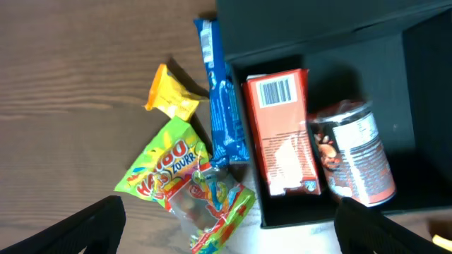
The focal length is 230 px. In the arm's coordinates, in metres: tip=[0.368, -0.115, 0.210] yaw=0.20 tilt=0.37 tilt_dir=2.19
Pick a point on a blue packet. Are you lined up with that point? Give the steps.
Blue packet: pixel (228, 135)
Where the gripper would land: (248, 144)
Gap right in the image ~ -0.026 m
Gap up in the image ~ 0.002 m
Image right, in the arm's axes = (cos(yaw), sin(yaw)) = (cos(0.20), sin(0.20)) = (0.980, 0.199)
Image up, in the arm's axes = (-sin(yaw), cos(yaw)) = (-0.199, 0.980)
Move = gap right * image right + gap up * image up = -0.026 * (0.980, 0.199) + 0.002 * (-0.199, 0.980) = (-0.026, -0.003) m
Goal = tip + move = (0.368, -0.115) + (-0.026, -0.003) = (0.342, -0.118) m
Length of the move = sqrt((-0.026)**2 + (-0.003)**2) = 0.026 m
Lined up (within 0.02 m)? 0.026 >= 0.02, so no
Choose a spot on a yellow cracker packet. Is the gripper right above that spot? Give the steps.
Yellow cracker packet: pixel (171, 99)
Where the gripper would land: (248, 144)
Gap right in the image ~ -0.097 m
Gap up in the image ~ 0.045 m
Image right, in the arm's axes = (cos(yaw), sin(yaw)) = (cos(0.20), sin(0.20)) = (0.980, 0.199)
Image up, in the arm's axes = (-sin(yaw), cos(yaw)) = (-0.199, 0.980)
Move = gap right * image right + gap up * image up = -0.097 * (0.980, 0.199) + 0.045 * (-0.199, 0.980) = (-0.104, 0.025) m
Goal = tip + move = (0.368, -0.115) + (-0.104, 0.025) = (0.264, -0.090) m
Length of the move = sqrt((-0.104)**2 + 0.025**2) = 0.107 m
Lined up (within 0.02 m)? 0.107 >= 0.02, so no
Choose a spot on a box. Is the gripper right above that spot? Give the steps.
Box: pixel (374, 53)
Where the gripper would land: (248, 144)
Gap right in the image ~ 0.143 m
Gap up in the image ~ 0.102 m
Image right, in the arm's axes = (cos(yaw), sin(yaw)) = (cos(0.20), sin(0.20)) = (0.980, 0.199)
Image up, in the arm's axes = (-sin(yaw), cos(yaw)) = (-0.199, 0.980)
Move = gap right * image right + gap up * image up = 0.143 * (0.980, 0.199) + 0.102 * (-0.199, 0.980) = (0.120, 0.128) m
Goal = tip + move = (0.368, -0.115) + (0.120, 0.128) = (0.488, 0.013) m
Length of the move = sqrt(0.120**2 + 0.128**2) = 0.175 m
Lined up (within 0.02 m)? 0.175 >= 0.02, so no
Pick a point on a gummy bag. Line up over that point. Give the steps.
Gummy bag: pixel (174, 154)
Where the gripper would land: (248, 144)
Gap right in the image ~ -0.099 m
Gap up in the image ~ -0.028 m
Image right, in the arm's axes = (cos(yaw), sin(yaw)) = (cos(0.20), sin(0.20)) = (0.980, 0.199)
Image up, in the arm's axes = (-sin(yaw), cos(yaw)) = (-0.199, 0.980)
Move = gap right * image right + gap up * image up = -0.099 * (0.980, 0.199) + (-0.028) * (-0.199, 0.980) = (-0.091, -0.047) m
Goal = tip + move = (0.368, -0.115) + (-0.091, -0.047) = (0.277, -0.162) m
Length of the move = sqrt((-0.091)**2 + (-0.047)**2) = 0.102 m
Lined up already (within 0.02 m)? 0.102 >= 0.02, so no
